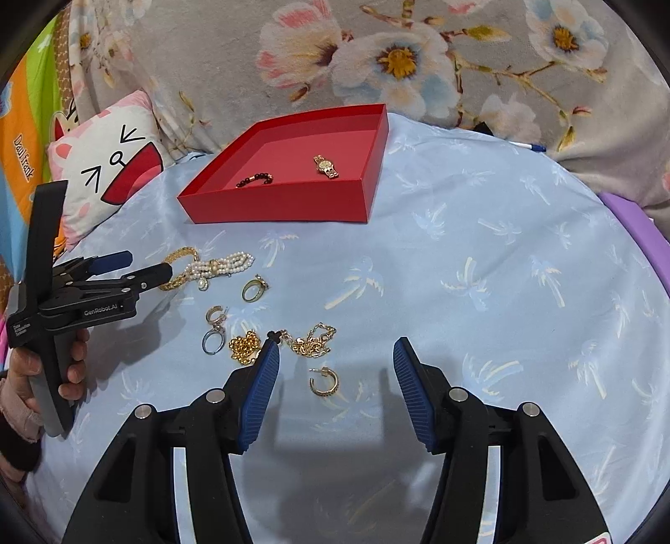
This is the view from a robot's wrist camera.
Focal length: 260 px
### Distance of pixel 488,346 from the lens? I need it in m.
The depth is 0.147 meters.

### I'm wondering how far pixel 409,97 is from pixel 358,147. I need it in m.
It comes to 0.160 meters.

### the depth at pixel 491,384? I need it in m.
The camera is 0.129 meters from pixel 491,384.

### Report the depth value at pixel 299,250. I need it in m.
Maybe 0.238 meters.

### How much farther than pixel 409,97 is pixel 260,116 from the camera? I need it in m.
It's 0.099 meters farther away.

### How far is pixel 358,147 from me, looking through this camera? I need it in m.
It's 0.348 meters away.

